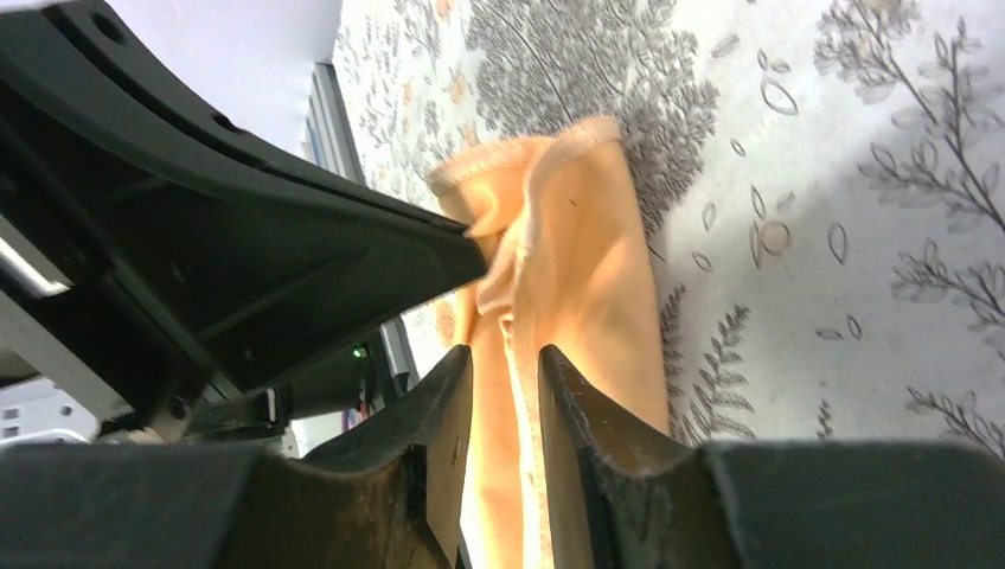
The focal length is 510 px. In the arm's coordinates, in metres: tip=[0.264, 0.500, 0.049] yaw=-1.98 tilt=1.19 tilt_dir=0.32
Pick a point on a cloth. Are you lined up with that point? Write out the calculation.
Cloth: pixel (538, 192)
Where the gripper would land, going straight down: (518, 351)
Gap right in the picture ≈ 0.011 m
Gap up in the picture ≈ 0.046 m
Picture right, in the arm's axes = (cos(yaw), sin(yaw)) = (cos(-1.98), sin(-1.98)) = (-0.398, -0.917)
Picture up, in the arm's axes = (-sin(yaw), cos(yaw)) = (0.917, -0.398)
Move = gap right × picture right + gap up × picture up = 0.011 × (-0.398, -0.917) + 0.046 × (0.917, -0.398) = (0.038, -0.028) m
New position = tip + move = (0.264, 0.500) + (0.038, -0.028) = (0.302, 0.472) m
Length of the move = √(0.038² + (-0.028)²) = 0.047 m
Lined up (within 0.02 m)? 0.047 ≥ 0.02, so no
